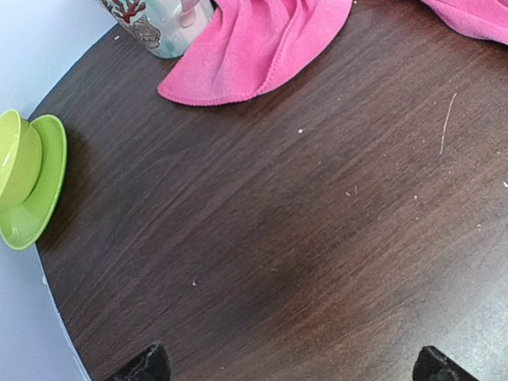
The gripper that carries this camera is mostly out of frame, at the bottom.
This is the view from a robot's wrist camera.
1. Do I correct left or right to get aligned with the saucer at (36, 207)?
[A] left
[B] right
[A]
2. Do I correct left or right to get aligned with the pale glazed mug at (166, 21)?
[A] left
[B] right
[A]
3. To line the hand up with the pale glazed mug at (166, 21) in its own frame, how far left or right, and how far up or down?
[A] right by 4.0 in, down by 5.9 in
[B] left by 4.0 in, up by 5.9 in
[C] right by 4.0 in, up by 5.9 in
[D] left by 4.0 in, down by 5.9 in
[B]
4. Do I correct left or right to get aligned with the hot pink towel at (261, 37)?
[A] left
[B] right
[A]
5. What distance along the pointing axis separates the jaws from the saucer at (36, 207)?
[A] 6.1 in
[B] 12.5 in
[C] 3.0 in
[A]
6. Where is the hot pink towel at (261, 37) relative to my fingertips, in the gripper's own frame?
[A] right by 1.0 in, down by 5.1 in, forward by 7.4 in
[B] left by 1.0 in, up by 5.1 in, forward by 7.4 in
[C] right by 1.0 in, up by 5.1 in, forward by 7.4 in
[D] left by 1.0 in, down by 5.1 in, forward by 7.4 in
[B]
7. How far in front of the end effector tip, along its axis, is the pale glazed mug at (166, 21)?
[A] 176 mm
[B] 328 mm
[A]
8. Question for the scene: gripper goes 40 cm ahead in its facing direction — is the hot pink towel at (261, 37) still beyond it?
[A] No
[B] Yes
[A]
